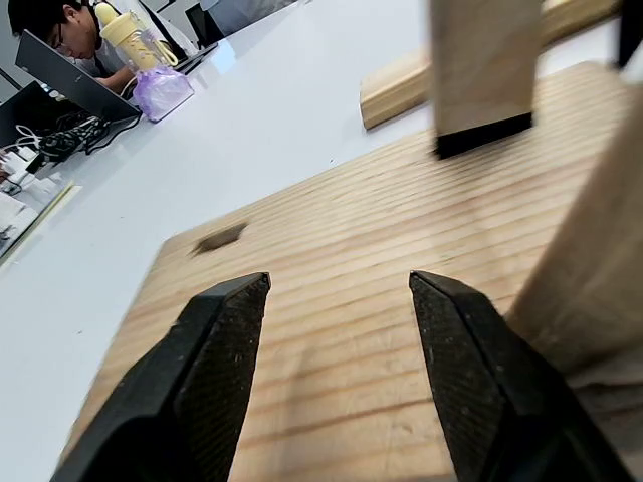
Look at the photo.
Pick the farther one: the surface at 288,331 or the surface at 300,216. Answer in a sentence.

In terms of distance to the camera, between the surface at 288,331 and the surface at 300,216 the larger belongs to the surface at 300,216.

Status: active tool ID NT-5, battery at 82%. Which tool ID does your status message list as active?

NT-5

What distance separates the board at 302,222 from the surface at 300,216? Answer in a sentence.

The distance separating the board at 302,222 and the surface at 300,216 is roughly 0.6 cm.

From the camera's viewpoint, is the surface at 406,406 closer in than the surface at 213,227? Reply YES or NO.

YES

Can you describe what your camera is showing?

Two black gripper fingers are over a light wooden board on a white table, with wooden pieces nearby and a person, a laptop, cables and a yellow-topped bottle in the background.

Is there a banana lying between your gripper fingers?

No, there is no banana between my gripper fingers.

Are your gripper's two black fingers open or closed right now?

Open, with a gap between them

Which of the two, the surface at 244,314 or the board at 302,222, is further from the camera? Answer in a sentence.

Of the two, the surface at 244,314 and the board at 302,222, the farther is the board at 302,222.

